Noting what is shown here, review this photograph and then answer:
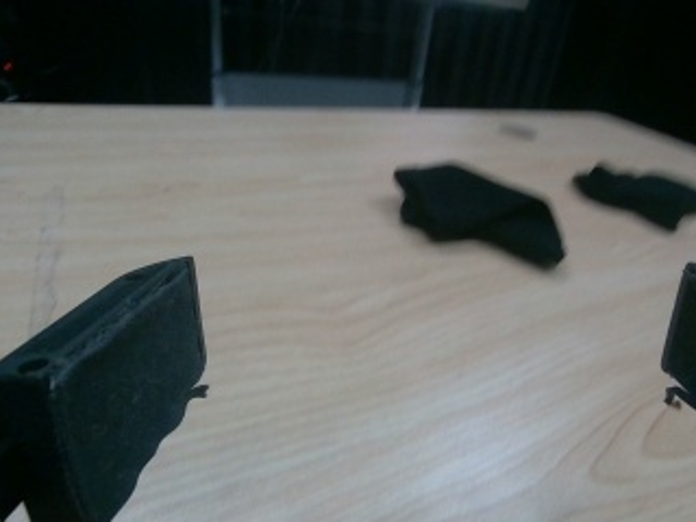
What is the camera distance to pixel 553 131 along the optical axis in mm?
603

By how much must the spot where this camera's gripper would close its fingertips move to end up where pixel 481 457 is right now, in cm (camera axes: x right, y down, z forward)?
(2.8, 6.3, 5.2)

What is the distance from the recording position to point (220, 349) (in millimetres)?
201

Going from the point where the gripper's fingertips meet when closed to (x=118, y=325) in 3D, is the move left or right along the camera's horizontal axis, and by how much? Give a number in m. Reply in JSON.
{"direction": "left", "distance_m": 0.051}

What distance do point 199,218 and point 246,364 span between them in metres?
0.133

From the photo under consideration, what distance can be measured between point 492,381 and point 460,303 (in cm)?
5.6

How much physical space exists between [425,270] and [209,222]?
13.3 cm

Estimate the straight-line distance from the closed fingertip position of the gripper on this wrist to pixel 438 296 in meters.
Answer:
0.139

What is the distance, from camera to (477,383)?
0.195m

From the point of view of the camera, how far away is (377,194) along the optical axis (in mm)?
357

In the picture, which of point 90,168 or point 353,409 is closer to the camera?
point 353,409

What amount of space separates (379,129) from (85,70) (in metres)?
1.346

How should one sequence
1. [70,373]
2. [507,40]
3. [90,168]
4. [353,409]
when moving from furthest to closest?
[507,40]
[90,168]
[353,409]
[70,373]

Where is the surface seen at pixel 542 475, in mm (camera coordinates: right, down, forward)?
(68, 75, 159)

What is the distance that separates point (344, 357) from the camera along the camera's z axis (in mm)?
202

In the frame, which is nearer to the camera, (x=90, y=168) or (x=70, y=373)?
(x=70, y=373)

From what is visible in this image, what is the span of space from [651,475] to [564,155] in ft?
1.390

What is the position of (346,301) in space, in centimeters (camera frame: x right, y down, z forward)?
(0.0, 2.0, 23.8)

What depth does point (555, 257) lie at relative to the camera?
274mm

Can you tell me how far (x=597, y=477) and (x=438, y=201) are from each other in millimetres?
184

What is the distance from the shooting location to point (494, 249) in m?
0.300

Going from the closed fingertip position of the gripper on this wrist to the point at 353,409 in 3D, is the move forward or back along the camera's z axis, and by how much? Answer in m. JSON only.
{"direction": "forward", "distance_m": 0.066}

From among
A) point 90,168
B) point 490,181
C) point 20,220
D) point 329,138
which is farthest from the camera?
point 329,138

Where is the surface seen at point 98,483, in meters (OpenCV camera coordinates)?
(-0.032, 0.029, 0.064)

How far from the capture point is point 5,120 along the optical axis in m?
0.409

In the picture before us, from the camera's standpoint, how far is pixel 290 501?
0.146m

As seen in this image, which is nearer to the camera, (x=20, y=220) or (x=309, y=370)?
(x=309, y=370)
